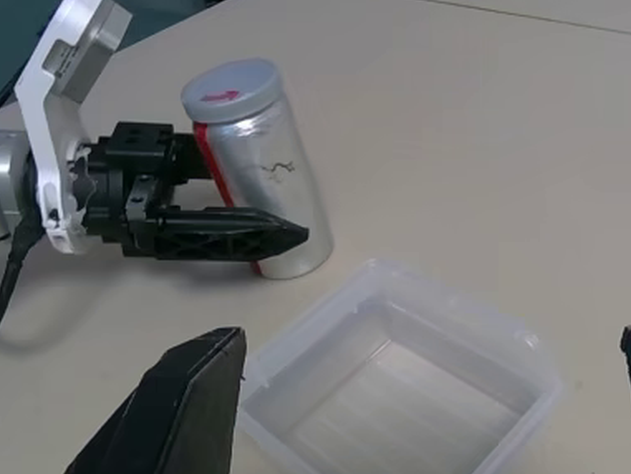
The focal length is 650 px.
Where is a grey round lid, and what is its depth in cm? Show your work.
Position in the image: (232, 90)
Edge pixels: (184, 107), (278, 75)
Span in the image = sqrt((278 - 184)^2 + (107 - 75)^2) = 99 px
True span: about 5.0 cm
Distance from the camera = focal length * true span / span in the image = 650 * 5.0 / 99 = 32.8 cm
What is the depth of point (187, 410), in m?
0.094
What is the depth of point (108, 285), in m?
0.406
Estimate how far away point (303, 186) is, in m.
0.358
